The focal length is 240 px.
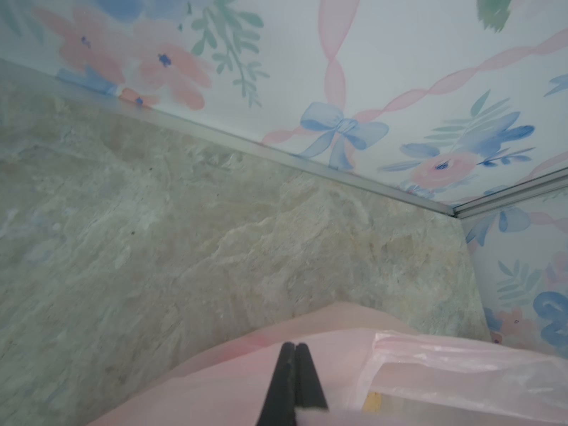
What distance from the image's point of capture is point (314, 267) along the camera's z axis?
34.2cm

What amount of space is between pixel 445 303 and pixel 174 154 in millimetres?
556

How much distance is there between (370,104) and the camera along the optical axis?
0.32 metres

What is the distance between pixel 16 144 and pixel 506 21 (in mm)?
479

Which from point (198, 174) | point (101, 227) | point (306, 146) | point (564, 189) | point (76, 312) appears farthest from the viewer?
point (564, 189)

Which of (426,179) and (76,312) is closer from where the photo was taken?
(76,312)

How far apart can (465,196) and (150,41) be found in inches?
27.84

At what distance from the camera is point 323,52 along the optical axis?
10.10 inches

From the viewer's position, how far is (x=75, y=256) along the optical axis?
8.81 inches

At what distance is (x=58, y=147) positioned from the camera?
0.799 feet

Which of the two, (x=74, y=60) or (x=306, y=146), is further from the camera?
(x=306, y=146)

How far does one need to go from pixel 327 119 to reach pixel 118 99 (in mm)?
260

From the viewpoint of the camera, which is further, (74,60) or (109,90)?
(109,90)

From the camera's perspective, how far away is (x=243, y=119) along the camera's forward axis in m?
0.34

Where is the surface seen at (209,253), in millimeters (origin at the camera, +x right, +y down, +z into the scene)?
(-84, 44, 280)

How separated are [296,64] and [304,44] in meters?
0.02

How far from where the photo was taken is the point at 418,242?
48.8 cm

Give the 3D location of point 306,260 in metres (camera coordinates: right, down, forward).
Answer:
(0.033, 0.064, 0.339)

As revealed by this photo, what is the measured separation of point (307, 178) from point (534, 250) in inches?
22.57

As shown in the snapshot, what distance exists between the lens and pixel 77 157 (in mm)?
248

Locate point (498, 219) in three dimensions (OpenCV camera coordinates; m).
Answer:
(0.557, 0.016, 0.582)

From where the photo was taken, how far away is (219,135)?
0.34 m

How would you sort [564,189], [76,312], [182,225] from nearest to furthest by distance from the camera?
[76,312] → [182,225] → [564,189]
